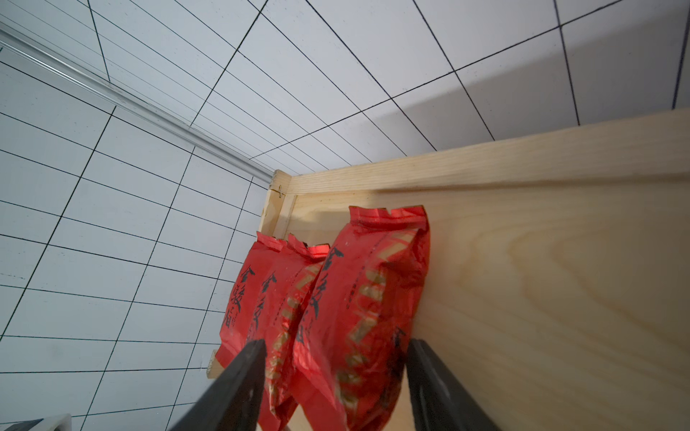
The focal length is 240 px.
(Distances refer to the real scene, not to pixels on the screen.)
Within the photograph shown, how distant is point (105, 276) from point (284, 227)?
0.569 metres

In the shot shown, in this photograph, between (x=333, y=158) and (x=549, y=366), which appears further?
(x=333, y=158)

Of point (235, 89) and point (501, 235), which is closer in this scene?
point (501, 235)

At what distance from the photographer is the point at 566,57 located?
19.8 cm

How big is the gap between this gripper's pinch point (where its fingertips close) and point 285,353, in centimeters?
4.6

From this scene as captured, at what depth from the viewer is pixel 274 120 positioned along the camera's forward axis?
1.468ft

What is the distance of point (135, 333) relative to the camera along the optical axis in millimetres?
570

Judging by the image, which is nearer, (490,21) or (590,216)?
(590,216)

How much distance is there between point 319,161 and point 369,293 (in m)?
0.486

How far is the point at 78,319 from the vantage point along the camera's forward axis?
19.97 inches

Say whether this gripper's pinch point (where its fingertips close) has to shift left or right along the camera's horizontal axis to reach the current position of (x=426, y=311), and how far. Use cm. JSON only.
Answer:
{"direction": "right", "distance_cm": 3.9}

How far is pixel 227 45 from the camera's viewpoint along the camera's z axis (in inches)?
12.02

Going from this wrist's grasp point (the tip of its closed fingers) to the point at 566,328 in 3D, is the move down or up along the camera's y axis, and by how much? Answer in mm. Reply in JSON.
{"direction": "up", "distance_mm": 19}

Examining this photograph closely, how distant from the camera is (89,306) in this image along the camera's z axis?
1.698 ft

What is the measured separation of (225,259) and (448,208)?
70.1 cm

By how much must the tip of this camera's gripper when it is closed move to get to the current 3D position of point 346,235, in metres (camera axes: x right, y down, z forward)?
(0.005, -0.041, 0.031)

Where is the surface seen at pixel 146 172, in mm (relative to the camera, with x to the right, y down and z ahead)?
(-453, -96, 577)

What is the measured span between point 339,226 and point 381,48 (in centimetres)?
18.6

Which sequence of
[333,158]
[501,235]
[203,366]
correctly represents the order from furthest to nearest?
[203,366] → [333,158] → [501,235]

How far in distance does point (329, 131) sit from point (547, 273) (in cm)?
38.3

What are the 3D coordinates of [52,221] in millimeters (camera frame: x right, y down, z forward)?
(-568, 11, 483)

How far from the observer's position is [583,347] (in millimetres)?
69

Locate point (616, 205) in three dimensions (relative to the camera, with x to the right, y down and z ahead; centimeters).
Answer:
(8.6, -0.3, 7.4)

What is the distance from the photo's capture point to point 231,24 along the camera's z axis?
0.896 feet

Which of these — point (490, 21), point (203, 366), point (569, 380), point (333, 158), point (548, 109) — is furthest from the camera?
point (203, 366)

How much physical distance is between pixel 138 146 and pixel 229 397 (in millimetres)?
692

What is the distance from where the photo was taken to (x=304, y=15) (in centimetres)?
23.7
